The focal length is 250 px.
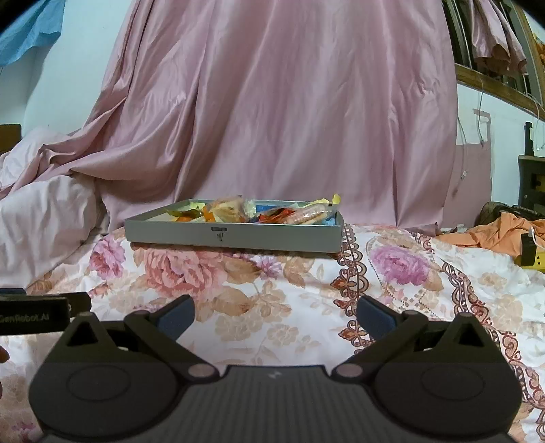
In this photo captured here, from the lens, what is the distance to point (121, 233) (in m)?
0.42

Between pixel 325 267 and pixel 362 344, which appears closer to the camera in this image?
pixel 362 344

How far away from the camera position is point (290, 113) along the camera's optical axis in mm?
591

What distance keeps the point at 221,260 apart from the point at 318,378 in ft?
1.06

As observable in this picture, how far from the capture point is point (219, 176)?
0.67 meters

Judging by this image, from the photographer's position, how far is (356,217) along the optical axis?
27.17 inches

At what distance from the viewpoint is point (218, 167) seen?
67.2cm

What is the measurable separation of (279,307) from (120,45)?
2.518ft

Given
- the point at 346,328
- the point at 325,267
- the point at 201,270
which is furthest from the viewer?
the point at 201,270

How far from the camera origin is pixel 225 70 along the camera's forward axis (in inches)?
21.11

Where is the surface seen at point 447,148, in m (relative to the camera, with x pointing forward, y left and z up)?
(0.561, -0.487, 0.248)

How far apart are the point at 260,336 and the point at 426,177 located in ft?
2.02

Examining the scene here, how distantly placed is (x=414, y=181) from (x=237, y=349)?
62.5 cm

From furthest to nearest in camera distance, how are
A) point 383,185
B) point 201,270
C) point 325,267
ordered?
1. point 383,185
2. point 201,270
3. point 325,267

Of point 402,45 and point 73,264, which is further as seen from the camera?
point 402,45

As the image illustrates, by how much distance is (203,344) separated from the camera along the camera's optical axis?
259mm

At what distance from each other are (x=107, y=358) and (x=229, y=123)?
2.328 ft

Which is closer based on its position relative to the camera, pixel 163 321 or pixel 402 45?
pixel 163 321

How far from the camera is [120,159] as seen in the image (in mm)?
448

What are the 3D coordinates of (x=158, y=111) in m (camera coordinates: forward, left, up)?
(0.556, 0.309, 0.329)

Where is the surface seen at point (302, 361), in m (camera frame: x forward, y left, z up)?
(0.239, -0.028, -0.130)

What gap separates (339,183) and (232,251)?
1.370ft

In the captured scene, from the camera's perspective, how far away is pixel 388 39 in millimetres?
555
